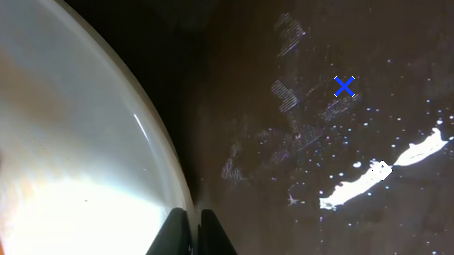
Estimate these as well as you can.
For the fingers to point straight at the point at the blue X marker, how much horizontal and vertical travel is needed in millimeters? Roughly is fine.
right: 41 mm, up: 44 mm
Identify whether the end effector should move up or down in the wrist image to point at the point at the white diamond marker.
up
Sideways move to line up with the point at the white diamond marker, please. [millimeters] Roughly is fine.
right: 56 mm
